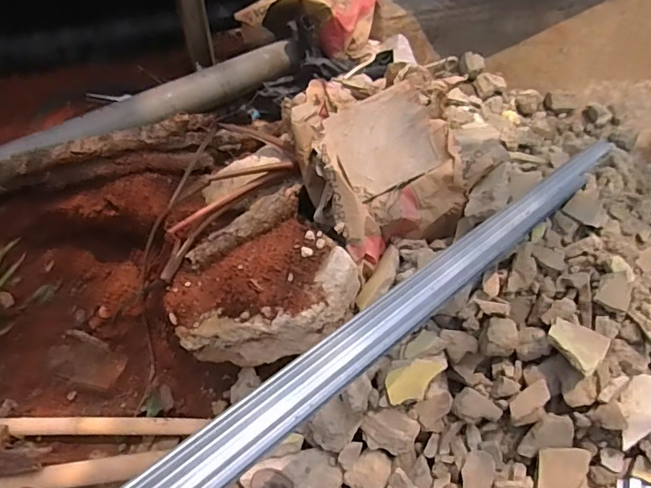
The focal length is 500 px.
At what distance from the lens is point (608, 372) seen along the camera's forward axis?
42.12 inches

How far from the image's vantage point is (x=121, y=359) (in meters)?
1.31

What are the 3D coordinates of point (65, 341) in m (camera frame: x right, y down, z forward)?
(-0.701, 0.262, 1.331)

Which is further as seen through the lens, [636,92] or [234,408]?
[636,92]

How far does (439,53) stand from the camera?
1.88 metres

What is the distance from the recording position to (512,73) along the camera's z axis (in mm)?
1880

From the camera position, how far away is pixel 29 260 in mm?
1294

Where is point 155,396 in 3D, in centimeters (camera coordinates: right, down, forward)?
(-44.6, 40.1, 129.8)

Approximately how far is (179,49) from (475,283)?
1.24 meters

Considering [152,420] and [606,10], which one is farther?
[606,10]

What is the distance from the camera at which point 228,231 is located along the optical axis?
3.948 ft

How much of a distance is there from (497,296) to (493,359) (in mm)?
156

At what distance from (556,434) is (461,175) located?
23.99 inches

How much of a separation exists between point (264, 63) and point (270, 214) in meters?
0.60

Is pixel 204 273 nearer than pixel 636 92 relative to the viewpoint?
Yes

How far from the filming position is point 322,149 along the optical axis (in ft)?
3.63

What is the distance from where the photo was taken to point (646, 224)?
122.6 centimetres

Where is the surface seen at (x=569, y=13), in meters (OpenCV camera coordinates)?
(0.989, -0.935, 2.020)

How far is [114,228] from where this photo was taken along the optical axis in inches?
53.47

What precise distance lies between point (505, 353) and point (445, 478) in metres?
0.31

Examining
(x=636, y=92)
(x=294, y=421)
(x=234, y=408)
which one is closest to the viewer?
(x=234, y=408)

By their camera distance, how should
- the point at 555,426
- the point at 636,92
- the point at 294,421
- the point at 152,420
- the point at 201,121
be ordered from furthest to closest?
the point at 636,92
the point at 201,121
the point at 152,420
the point at 555,426
the point at 294,421

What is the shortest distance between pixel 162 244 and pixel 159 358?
0.31m
